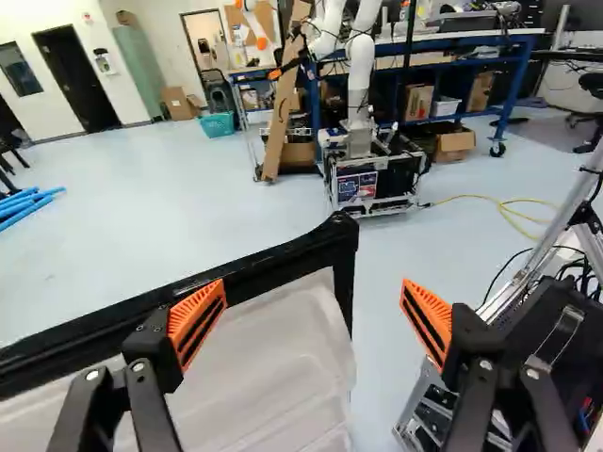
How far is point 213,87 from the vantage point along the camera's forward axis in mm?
3680

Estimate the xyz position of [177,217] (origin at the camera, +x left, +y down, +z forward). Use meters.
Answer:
(1.078, -0.136, 1.817)

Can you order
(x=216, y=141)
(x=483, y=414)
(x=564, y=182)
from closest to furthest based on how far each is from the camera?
(x=483, y=414), (x=564, y=182), (x=216, y=141)

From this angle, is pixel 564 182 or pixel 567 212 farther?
pixel 564 182

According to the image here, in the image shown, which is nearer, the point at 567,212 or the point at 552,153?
the point at 567,212

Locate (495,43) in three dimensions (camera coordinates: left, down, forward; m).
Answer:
(-1.402, -1.455, 1.649)

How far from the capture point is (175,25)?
4.663 m

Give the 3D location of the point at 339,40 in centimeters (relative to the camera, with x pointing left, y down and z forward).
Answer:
(-15.7, -105.7, 121.1)

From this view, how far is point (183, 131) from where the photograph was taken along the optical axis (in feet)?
14.076

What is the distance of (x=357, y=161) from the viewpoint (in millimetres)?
1299

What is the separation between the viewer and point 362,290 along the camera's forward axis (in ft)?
3.632

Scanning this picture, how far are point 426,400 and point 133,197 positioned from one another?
9.020 feet

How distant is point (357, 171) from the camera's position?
134.6cm

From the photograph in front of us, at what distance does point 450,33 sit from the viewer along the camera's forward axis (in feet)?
5.222

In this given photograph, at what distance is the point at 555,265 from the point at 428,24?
6.593 ft

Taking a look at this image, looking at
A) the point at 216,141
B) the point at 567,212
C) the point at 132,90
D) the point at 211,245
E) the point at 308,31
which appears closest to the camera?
the point at 567,212

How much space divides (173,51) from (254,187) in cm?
522.4

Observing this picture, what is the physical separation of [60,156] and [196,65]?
3.341 metres

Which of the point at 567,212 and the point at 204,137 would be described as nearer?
the point at 567,212

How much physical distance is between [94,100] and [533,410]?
7.404 meters

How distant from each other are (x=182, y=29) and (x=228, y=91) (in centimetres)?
260.4

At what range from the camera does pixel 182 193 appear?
2.178m

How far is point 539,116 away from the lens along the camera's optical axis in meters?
3.047
